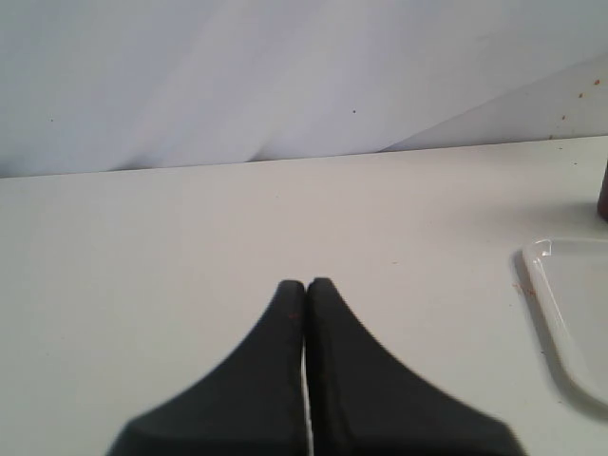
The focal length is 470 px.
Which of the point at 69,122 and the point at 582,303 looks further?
the point at 69,122

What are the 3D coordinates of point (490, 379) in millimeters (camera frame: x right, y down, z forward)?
(131, 120, 328)

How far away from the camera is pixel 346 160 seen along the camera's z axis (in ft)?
2.224

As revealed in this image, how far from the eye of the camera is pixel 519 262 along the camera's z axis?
1.438ft

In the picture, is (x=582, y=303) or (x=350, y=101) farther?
(x=350, y=101)

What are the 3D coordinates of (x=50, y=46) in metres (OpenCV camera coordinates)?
(-0.314, -0.201, 0.591)

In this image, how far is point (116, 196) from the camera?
63.1 centimetres

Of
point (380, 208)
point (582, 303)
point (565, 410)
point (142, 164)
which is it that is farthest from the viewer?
point (142, 164)

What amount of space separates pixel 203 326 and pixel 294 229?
6.46 inches

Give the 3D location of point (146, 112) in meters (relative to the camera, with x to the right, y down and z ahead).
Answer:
(-0.214, -0.130, 0.645)

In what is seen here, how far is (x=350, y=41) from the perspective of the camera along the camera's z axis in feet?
1.973

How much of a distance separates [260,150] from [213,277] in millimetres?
277

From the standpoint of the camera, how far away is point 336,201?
57.0 cm

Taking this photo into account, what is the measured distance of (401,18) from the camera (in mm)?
590

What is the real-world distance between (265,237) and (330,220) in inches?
3.02

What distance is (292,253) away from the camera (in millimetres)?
483

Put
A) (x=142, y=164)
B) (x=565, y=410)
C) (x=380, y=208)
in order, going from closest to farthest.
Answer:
(x=565, y=410)
(x=380, y=208)
(x=142, y=164)

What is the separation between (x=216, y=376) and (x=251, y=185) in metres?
0.558

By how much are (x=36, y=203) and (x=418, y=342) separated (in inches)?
20.86

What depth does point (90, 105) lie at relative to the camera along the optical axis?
0.639 metres

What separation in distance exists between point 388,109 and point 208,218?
295 mm

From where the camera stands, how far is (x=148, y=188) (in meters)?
0.644
